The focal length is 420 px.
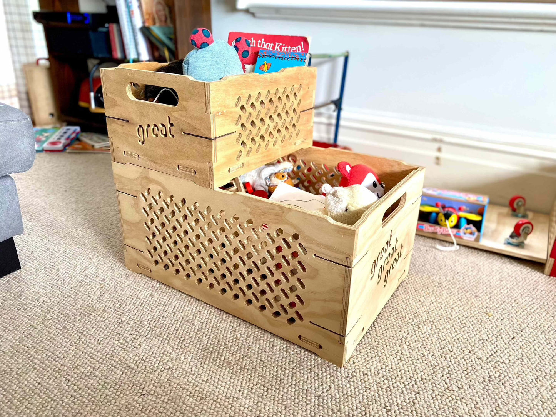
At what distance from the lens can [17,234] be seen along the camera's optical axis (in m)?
1.03

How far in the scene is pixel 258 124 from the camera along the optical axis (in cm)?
92

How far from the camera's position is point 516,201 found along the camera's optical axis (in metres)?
1.43

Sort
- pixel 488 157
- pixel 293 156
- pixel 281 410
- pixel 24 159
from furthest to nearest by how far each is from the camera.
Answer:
pixel 488 157, pixel 293 156, pixel 24 159, pixel 281 410

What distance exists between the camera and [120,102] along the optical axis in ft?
3.02

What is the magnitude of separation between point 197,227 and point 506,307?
2.51ft

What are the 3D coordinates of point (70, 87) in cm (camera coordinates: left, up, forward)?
(112, 66, 228)

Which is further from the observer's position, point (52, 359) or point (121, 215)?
point (121, 215)

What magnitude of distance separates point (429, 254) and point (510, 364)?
45 centimetres

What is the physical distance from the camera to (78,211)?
144 centimetres

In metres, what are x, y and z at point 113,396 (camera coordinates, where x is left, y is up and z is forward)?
(0.29, -0.33, 0.74)

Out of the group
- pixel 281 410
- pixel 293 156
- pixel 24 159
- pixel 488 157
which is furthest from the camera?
pixel 488 157

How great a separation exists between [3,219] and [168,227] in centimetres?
39

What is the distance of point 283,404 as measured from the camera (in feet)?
2.43

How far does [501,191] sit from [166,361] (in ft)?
4.22

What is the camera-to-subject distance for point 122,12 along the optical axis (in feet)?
5.83

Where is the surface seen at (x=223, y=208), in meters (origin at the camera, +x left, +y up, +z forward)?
(0.11, 0.00, 0.87)

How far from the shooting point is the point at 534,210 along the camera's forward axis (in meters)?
1.49

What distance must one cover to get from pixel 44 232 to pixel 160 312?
1.87ft

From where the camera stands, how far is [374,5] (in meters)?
1.50

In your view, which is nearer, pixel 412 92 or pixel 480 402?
pixel 480 402

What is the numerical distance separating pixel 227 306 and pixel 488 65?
119 cm

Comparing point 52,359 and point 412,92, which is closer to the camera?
point 52,359
